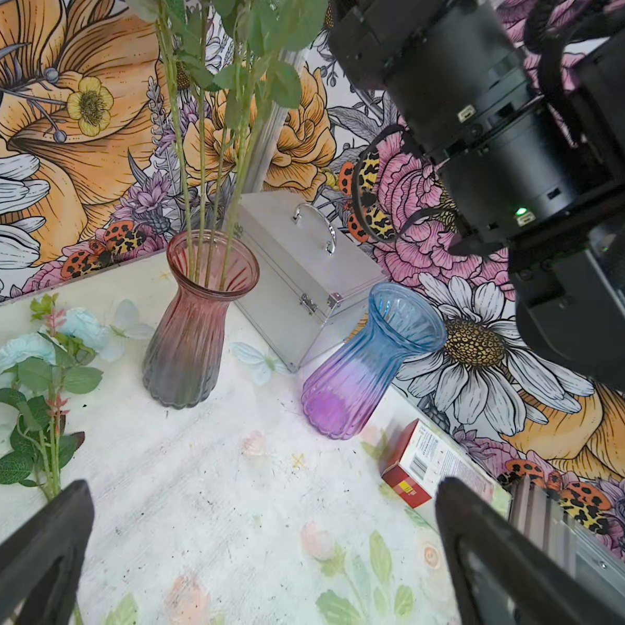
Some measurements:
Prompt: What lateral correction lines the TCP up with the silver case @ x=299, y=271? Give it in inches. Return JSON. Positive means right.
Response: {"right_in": 2}

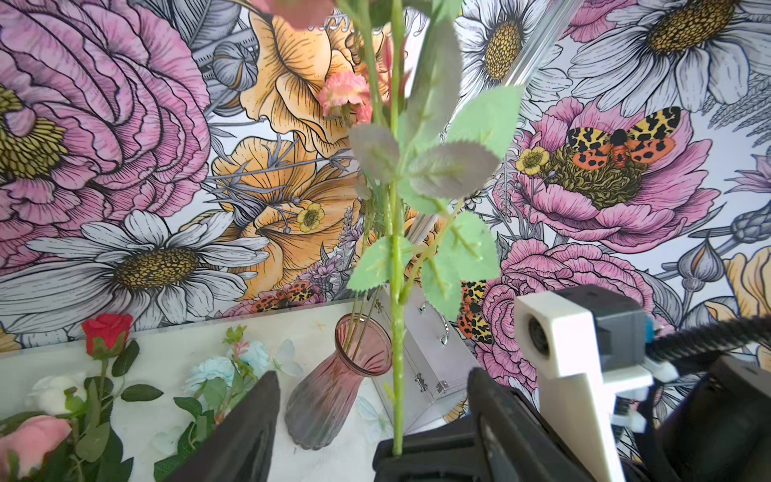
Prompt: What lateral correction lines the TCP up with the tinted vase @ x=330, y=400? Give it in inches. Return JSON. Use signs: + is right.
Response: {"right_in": -3}

